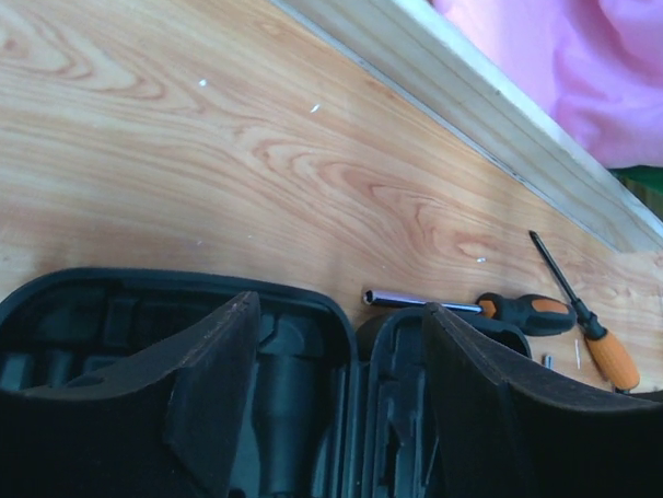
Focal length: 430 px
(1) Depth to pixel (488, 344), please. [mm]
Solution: about 101 millimeters
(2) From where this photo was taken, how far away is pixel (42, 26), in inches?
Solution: about 6.8 inches
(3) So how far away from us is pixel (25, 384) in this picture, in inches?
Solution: about 5.6 inches
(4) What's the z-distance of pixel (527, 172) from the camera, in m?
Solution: about 0.339 meters
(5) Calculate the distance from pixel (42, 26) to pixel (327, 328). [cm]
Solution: about 17.4 centimeters
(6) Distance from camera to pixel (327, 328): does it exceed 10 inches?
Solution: no
